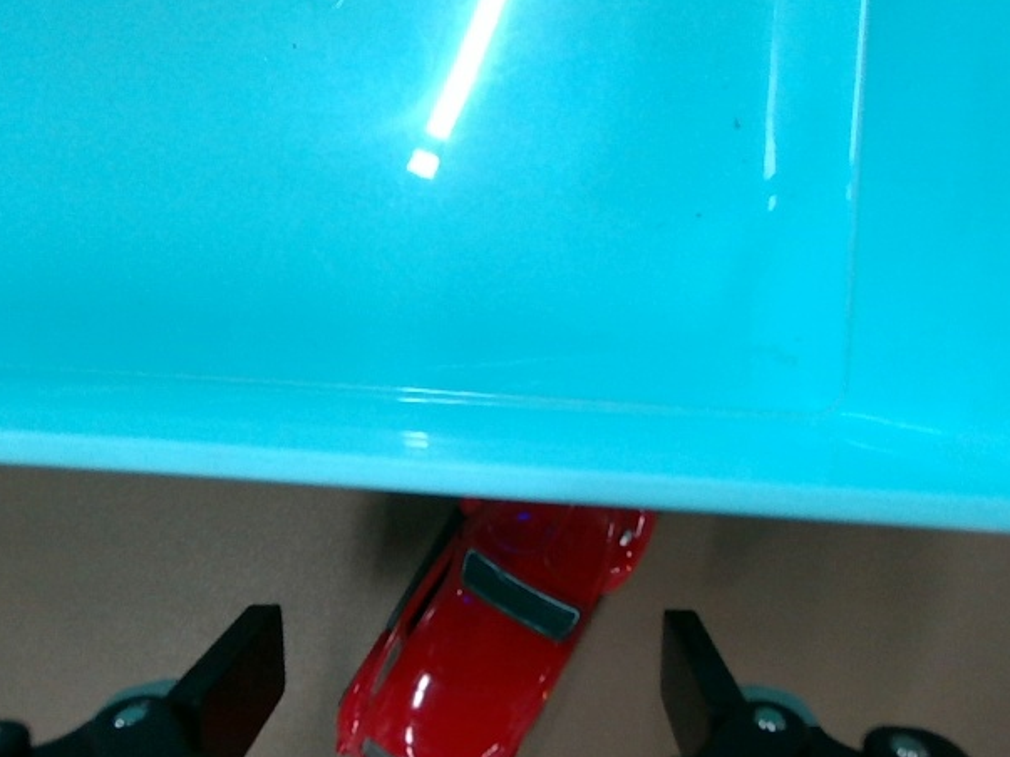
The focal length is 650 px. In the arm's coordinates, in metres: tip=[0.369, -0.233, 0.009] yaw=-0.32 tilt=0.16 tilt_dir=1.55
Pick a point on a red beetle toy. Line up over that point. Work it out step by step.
Red beetle toy: pixel (493, 654)
Where the gripper would land: (479, 623)
Gap right in the image: about 0.004 m
Gap up in the image: about -0.006 m
Image right, in the arm's axes = (cos(yaw), sin(yaw)) = (cos(-0.32), sin(-0.32)) = (0.949, -0.315)
Image up, in the arm's axes = (-sin(yaw), cos(yaw)) = (0.315, 0.949)
Move = gap right * image right + gap up * image up = 0.004 * (0.949, -0.315) + (-0.006) * (0.315, 0.949) = (0.002, -0.007) m
Target = tip + move = (0.369, -0.233) + (0.002, -0.007) = (0.371, -0.240) m
Length of the move = sqrt(0.002^2 + (-0.007)^2) = 0.007 m
Lined up before moving (within 0.02 m)? 0.007 < 0.02, so yes
